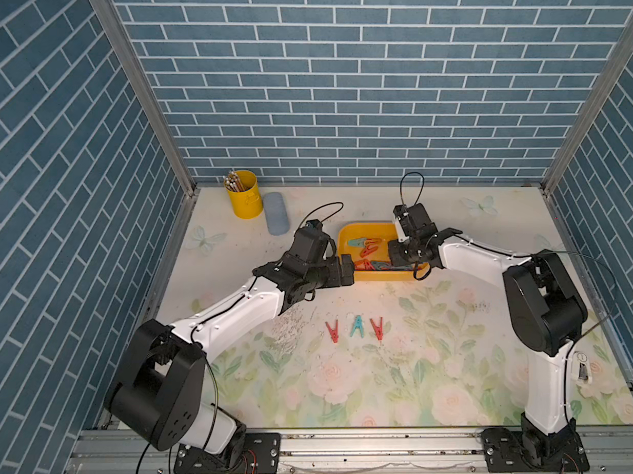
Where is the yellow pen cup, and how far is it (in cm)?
(247, 203), 107.7 cm
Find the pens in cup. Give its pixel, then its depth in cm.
(232, 182), 100.0 cm
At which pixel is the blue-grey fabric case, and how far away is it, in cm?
(276, 216), 112.0 cm
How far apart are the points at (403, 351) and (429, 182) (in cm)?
59.6
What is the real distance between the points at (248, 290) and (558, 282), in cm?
46.6
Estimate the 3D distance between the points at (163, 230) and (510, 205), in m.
1.064
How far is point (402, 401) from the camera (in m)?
0.821
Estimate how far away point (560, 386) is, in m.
0.597
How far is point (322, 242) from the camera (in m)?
0.698
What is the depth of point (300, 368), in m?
0.867
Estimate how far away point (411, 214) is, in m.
0.802
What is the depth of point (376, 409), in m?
0.812
